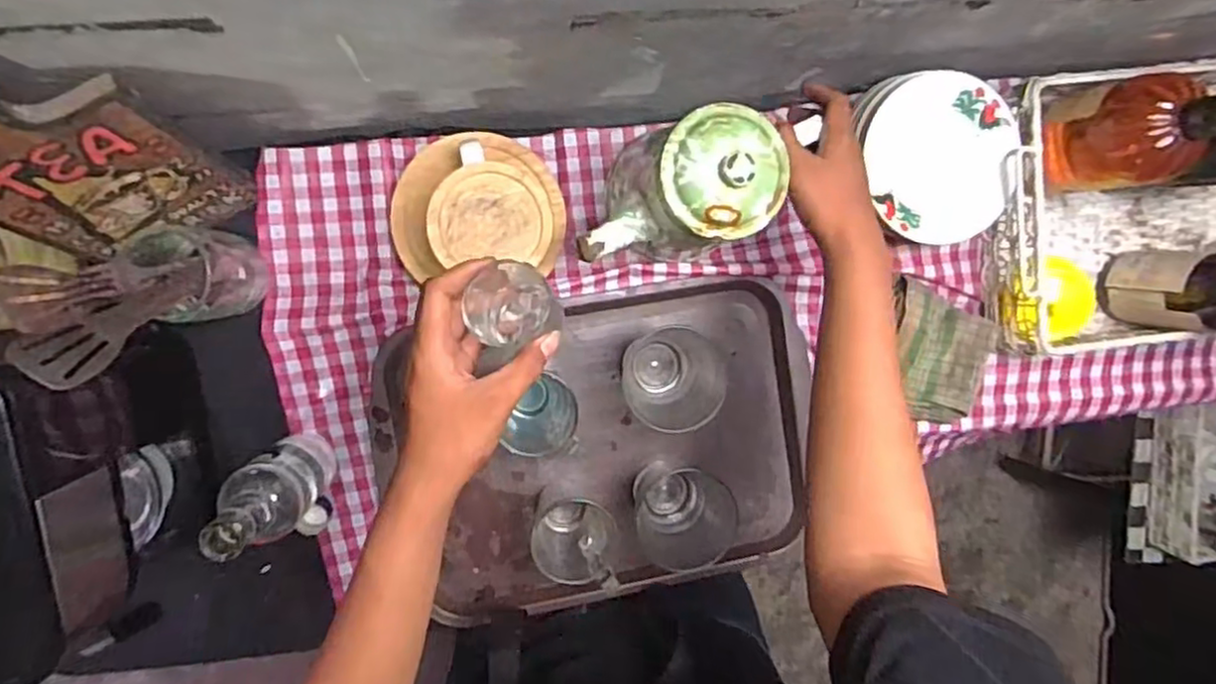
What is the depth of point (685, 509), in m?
0.650
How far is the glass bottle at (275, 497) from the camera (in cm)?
56.7
